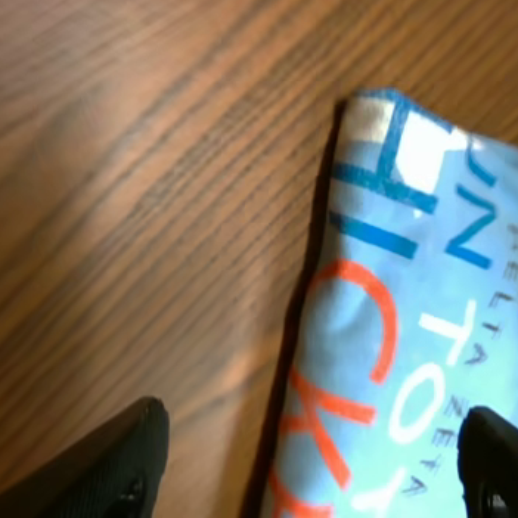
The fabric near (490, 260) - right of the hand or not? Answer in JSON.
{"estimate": true}
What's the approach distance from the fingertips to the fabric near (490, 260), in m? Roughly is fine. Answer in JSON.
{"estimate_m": 0.14}
